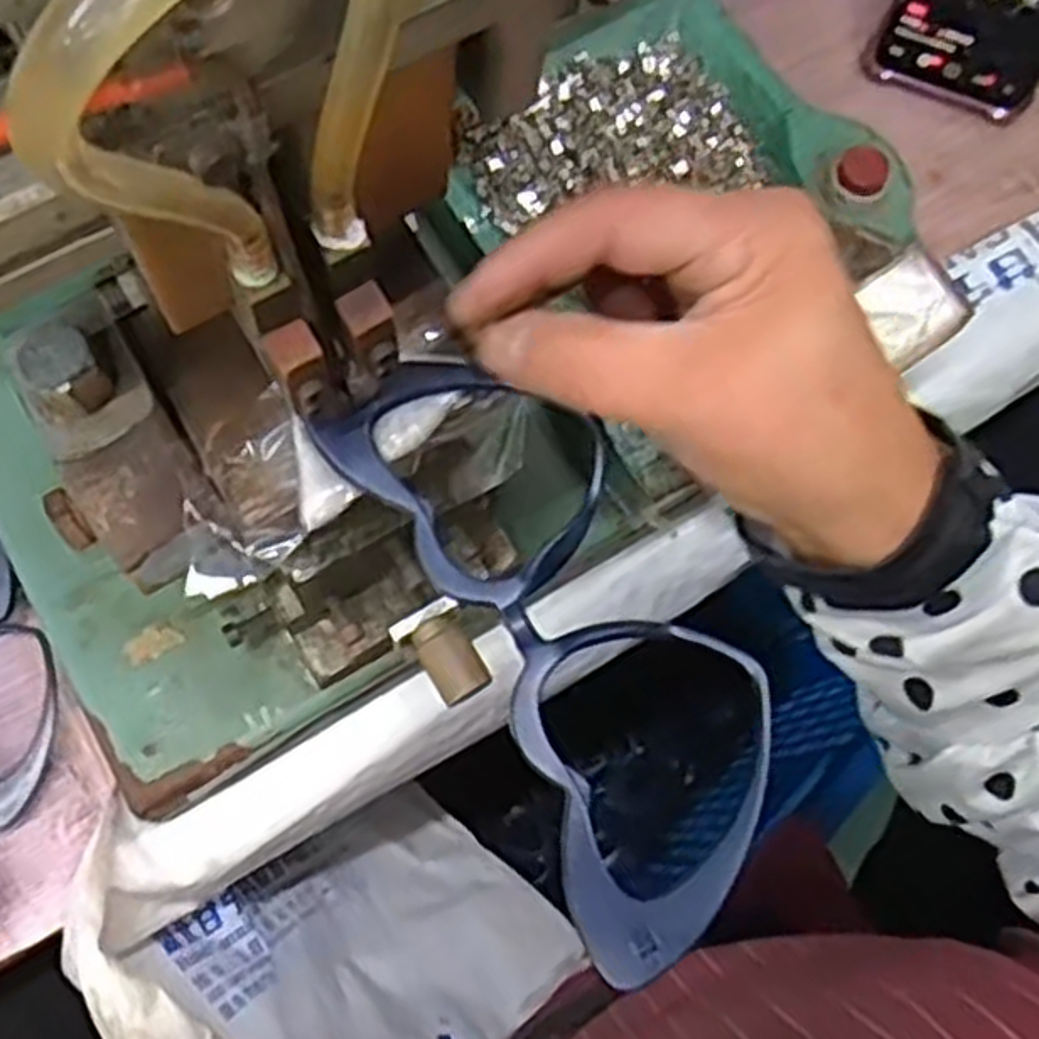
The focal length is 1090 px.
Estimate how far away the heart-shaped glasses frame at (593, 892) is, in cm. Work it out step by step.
Opposite edges: (403, 364), (707, 933)
Actual size: about 14.8 cm
Size in the image = sqrt((707 - 403)^2 + (933 - 364)^2) = 645 px
Depth = focal length * actual size / size in the image = 1090 * 14.8 / 645 = 25.0 cm
